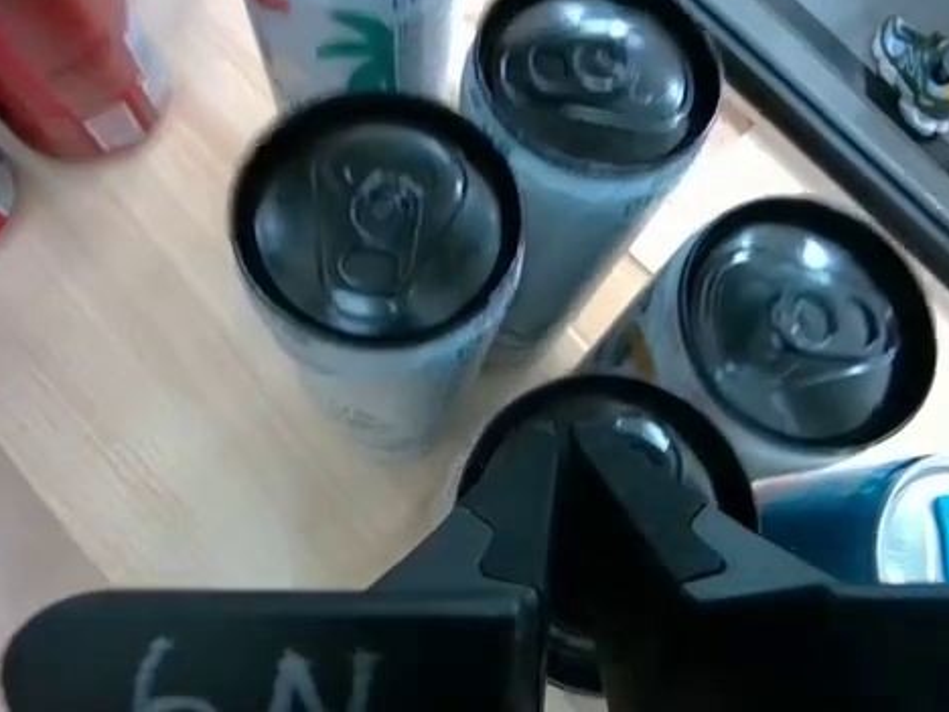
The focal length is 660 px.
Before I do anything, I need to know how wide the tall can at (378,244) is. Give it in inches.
2 in
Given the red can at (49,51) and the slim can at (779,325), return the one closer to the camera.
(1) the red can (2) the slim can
2
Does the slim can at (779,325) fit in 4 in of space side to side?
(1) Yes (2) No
1
